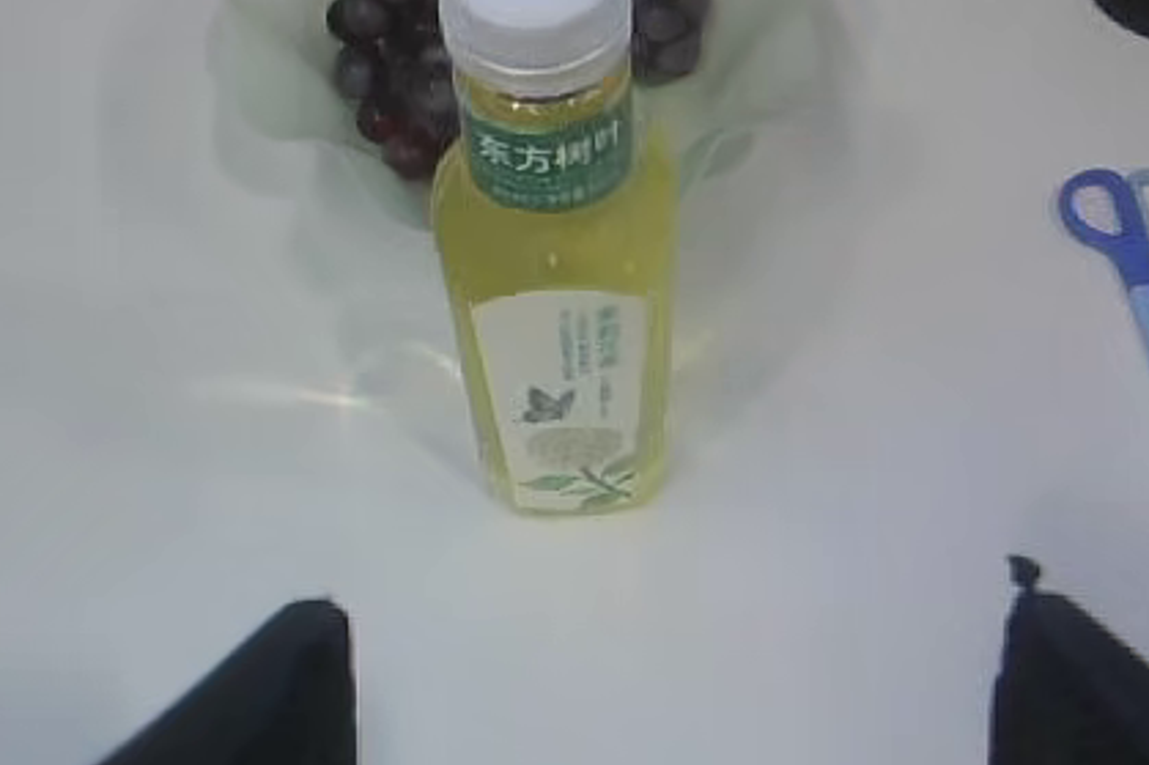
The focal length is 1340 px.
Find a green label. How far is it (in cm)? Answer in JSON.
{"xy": [571, 165], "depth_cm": 30.7}
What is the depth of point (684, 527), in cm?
43.7
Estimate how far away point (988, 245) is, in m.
0.501
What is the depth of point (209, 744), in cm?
9.1
